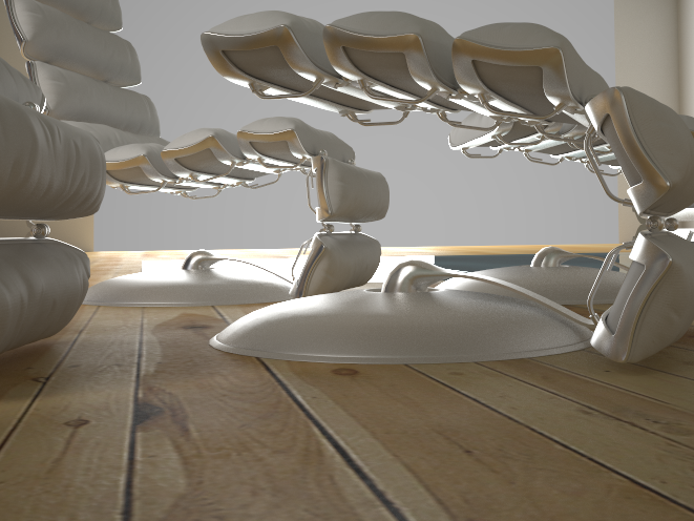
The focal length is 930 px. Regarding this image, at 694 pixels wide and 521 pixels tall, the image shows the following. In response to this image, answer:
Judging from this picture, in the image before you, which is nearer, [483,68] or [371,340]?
[483,68]

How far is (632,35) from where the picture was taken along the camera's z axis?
834 centimetres

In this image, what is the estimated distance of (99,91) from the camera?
214 cm

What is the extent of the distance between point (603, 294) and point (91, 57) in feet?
4.28

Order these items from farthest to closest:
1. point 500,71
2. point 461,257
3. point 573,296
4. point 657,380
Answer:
1. point 461,257
2. point 573,296
3. point 500,71
4. point 657,380

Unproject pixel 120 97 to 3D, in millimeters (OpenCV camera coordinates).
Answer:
(-548, -395, 2251)

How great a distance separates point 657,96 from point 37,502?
8591mm

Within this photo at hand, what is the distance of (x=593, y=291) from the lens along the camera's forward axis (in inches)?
41.7

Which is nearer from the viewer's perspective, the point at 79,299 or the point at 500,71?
the point at 500,71

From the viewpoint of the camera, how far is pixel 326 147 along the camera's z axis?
6.84 ft

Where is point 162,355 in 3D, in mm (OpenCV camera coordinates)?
(-228, 117, 1176)

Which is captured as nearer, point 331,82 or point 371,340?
point 371,340

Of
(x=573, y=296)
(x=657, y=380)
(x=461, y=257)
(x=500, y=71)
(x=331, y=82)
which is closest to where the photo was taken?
(x=657, y=380)

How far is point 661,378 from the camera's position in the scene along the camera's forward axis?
3.09 feet

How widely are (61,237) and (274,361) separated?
661 cm

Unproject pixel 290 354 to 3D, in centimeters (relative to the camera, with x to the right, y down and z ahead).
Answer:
(-7, 11, 112)

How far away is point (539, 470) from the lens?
1.96 feet

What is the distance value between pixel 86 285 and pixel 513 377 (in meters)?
0.63

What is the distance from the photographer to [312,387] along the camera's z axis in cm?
93

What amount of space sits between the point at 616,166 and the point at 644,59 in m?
6.55

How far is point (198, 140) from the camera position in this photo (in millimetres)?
1895

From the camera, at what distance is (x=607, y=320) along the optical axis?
40.0 inches

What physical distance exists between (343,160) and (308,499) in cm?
175
